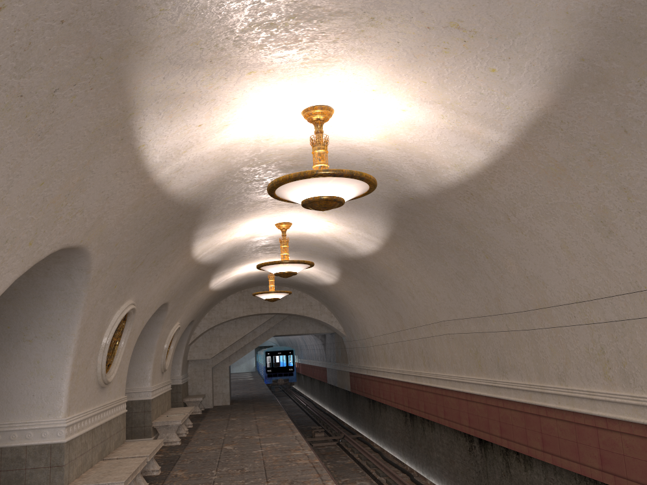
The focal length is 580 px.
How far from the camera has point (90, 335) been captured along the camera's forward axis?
688 cm

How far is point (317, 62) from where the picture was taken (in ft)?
14.7

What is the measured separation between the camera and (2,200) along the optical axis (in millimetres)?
3568

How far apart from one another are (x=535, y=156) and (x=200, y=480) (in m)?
6.61

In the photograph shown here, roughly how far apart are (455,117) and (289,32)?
6.15 feet

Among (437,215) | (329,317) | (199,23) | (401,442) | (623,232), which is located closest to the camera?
(199,23)

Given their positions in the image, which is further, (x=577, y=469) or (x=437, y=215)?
(x=437, y=215)

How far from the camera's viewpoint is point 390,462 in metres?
13.9

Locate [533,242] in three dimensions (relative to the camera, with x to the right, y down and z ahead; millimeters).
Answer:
(2258, 0, 6187)

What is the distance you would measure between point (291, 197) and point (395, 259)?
523 cm

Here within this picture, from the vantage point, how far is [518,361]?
7.64 m

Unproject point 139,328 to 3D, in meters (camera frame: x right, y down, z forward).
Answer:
(-3.10, 1.45, 9.69)

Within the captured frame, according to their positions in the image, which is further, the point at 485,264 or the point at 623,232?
the point at 485,264

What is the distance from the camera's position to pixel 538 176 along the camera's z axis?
5292mm

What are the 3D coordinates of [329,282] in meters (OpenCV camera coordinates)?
(0.15, 1.07, 15.55)

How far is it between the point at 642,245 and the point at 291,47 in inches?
129

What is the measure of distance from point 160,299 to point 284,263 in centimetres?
243

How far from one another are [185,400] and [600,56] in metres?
16.9

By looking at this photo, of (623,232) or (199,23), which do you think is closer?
(199,23)

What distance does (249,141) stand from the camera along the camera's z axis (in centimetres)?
584

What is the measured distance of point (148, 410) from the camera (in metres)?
12.0

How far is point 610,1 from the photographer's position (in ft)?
10.8

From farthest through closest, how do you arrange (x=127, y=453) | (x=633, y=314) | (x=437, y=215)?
(x=127, y=453)
(x=437, y=215)
(x=633, y=314)
